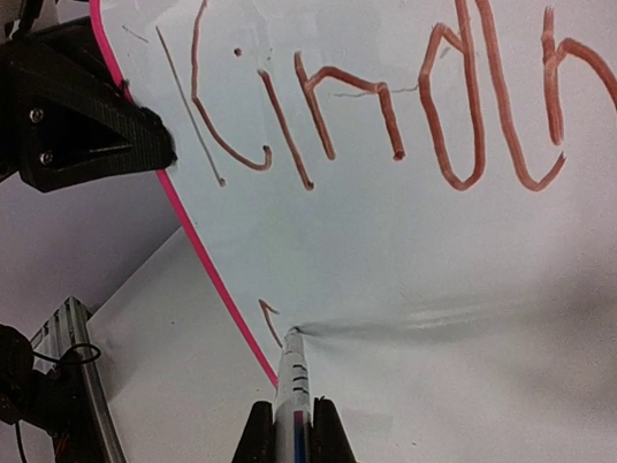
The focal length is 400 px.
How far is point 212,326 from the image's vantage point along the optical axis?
1.320 feet

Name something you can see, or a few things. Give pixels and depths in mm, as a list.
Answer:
- whiteboard [431, 260]: 114 mm
- marker [287, 370]: 123 mm

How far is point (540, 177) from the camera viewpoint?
84 millimetres

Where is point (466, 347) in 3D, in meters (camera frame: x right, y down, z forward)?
(0.056, 0.041, 0.128)

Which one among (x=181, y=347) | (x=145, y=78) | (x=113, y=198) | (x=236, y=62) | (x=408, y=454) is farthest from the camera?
(x=113, y=198)

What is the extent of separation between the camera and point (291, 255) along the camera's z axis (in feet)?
0.47

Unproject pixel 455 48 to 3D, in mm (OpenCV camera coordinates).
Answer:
(33, -40, 78)

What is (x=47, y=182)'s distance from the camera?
0.510 ft

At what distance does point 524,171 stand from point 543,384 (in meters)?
0.09

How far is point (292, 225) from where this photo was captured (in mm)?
133

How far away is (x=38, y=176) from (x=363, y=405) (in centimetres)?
19.1

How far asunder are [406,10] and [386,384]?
14.4cm

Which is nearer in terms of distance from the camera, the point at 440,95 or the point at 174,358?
the point at 440,95

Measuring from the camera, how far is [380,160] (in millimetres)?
104

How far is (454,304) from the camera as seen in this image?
0.12 m

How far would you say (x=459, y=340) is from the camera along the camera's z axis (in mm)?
127

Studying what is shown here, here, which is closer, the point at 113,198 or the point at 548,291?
the point at 548,291
